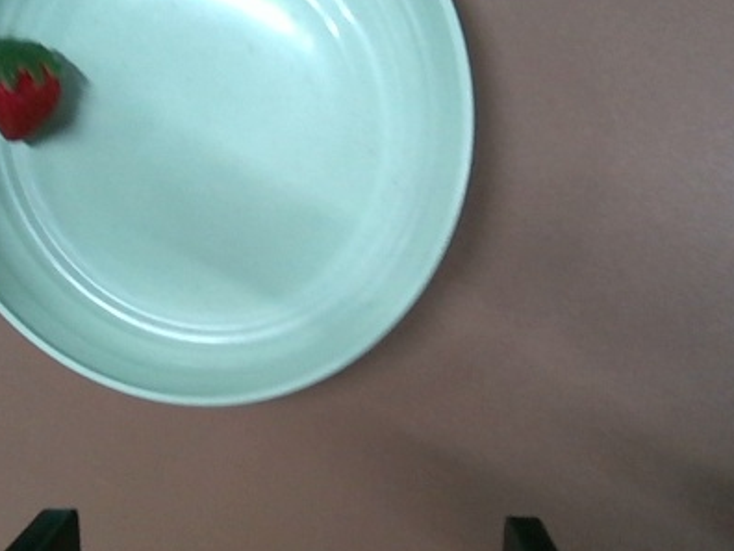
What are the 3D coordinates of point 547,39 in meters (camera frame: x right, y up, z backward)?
(0.060, 0.078, -0.242)

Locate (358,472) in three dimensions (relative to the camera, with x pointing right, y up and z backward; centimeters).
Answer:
(-0.4, -8.0, -29.1)

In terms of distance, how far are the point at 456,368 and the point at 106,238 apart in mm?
144

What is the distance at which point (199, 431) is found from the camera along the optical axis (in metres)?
0.297

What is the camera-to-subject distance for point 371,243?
0.839ft

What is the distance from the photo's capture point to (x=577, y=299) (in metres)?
0.262

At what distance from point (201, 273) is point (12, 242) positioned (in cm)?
7.4

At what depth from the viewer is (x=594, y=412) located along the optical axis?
27.2cm

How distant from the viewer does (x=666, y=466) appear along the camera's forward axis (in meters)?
0.273

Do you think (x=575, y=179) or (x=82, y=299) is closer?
(x=575, y=179)

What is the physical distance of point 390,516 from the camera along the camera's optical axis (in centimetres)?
29.4

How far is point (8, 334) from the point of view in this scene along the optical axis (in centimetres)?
29.8

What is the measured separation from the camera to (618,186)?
0.822 ft

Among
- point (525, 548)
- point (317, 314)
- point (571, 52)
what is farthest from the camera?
point (317, 314)

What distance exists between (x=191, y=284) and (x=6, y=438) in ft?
0.400

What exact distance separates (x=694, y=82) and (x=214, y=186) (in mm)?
168

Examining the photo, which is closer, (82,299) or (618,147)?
(618,147)

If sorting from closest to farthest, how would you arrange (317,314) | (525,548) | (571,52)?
1. (525,548)
2. (571,52)
3. (317,314)

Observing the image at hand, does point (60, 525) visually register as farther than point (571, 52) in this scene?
No

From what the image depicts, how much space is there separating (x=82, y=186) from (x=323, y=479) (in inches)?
5.94

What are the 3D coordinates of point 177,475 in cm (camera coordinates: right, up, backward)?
(-8.2, -8.6, -30.3)

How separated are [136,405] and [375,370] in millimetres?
104

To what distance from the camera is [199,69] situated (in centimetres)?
25.6
